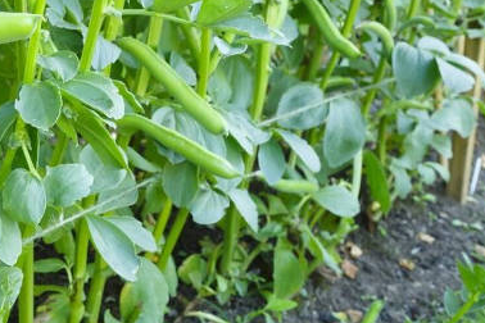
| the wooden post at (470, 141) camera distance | 2.2 m |
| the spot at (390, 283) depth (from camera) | 1.9 m |
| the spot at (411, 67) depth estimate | 1.6 m |
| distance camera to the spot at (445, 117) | 1.8 m |
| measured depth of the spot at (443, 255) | 2.0 m |
